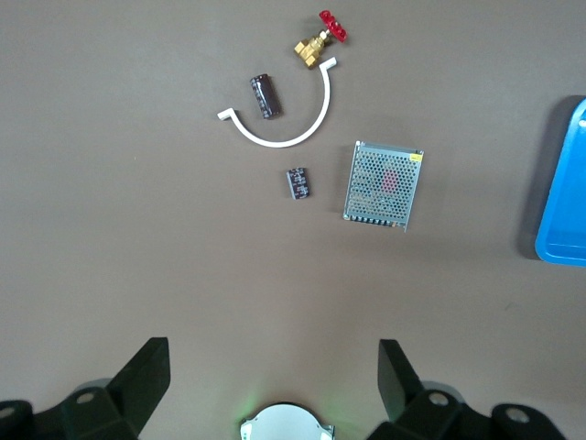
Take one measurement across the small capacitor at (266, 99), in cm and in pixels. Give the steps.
Real size ≈ 6.4 cm
Opposite edges: (258, 75), (273, 116)
Size in pixels = √((273 - 258)² + (116 - 75)²) = 44 px
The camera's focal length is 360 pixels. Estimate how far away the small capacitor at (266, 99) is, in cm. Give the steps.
Distance = focal length · real size / size in pixels = 360 · 6.4 / 44 = 52.4 cm
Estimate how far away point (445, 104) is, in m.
0.548
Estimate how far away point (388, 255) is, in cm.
61.9
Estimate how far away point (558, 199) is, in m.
0.575
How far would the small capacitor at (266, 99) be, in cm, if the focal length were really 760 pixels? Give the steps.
Distance = focal length · real size / size in pixels = 760 · 6.4 / 44 = 110.5 cm
